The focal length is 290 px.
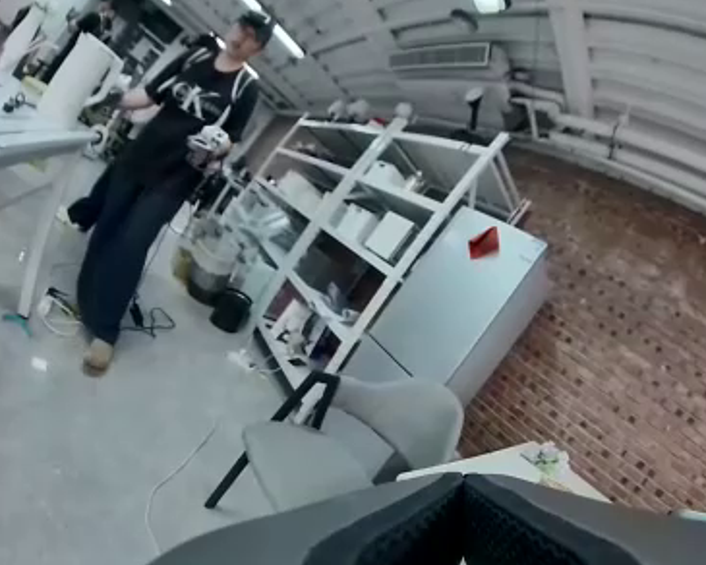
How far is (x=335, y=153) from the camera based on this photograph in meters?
3.725

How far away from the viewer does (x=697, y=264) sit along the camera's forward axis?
95.7cm

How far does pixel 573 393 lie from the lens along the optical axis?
121.6 cm

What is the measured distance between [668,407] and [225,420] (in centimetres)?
229.1

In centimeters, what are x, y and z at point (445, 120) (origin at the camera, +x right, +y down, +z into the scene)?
(82.6, -166.5, 275.4)

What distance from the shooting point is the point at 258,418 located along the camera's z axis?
1519mm

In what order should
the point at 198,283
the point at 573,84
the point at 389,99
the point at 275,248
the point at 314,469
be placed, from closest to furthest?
the point at 314,469 < the point at 573,84 < the point at 198,283 < the point at 275,248 < the point at 389,99

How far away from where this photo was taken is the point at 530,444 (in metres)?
1.020

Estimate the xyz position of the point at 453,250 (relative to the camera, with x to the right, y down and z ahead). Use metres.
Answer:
(0.488, -0.170, 1.410)

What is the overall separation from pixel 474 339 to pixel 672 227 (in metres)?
1.576

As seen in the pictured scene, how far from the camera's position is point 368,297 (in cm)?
250.6

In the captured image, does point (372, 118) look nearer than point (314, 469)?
No

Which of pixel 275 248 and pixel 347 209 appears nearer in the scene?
pixel 347 209

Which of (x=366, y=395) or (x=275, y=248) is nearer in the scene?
(x=366, y=395)

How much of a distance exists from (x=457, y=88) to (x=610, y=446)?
2.862 m

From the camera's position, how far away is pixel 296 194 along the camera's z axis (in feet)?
9.298

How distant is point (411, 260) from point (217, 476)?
131.5 cm

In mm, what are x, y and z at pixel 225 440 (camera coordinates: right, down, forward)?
(-616, 673, 1252)

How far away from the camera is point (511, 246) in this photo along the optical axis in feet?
3.955

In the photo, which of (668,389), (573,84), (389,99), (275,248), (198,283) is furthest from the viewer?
(389,99)

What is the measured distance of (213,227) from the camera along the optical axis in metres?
3.650

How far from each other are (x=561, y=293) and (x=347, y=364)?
1.373 m

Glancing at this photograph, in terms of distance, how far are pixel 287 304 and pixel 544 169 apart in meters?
2.260
